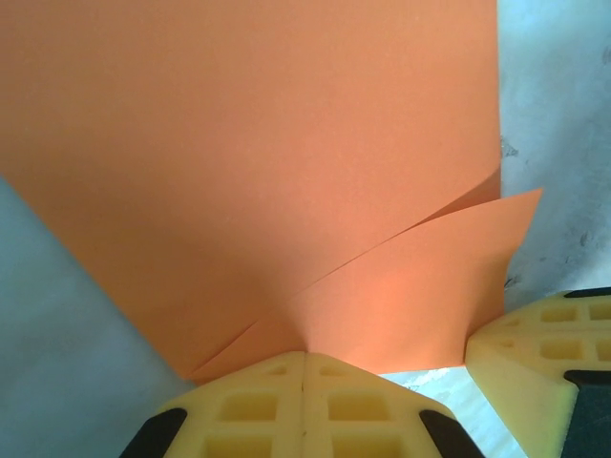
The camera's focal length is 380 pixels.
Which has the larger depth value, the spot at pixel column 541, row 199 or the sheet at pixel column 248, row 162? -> the spot at pixel column 541, row 199
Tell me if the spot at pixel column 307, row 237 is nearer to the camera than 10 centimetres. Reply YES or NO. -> YES
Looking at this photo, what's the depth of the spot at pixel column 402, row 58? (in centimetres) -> around 7.8 centimetres
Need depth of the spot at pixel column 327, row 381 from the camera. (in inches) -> around 2.9 inches
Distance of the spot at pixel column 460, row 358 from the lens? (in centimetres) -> around 13.0 centimetres
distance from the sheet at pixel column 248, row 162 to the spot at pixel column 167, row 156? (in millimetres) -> around 14 millimetres
